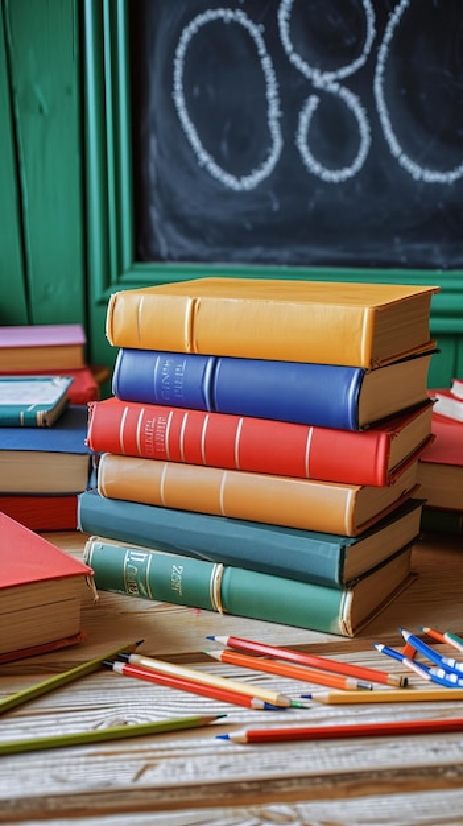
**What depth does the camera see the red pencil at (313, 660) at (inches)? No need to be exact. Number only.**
40

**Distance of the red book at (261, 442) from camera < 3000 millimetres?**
yep

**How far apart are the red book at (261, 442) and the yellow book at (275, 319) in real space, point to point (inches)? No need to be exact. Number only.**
3

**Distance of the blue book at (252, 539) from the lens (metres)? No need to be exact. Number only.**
1.06

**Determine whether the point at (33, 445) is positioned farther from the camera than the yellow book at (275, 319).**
yep

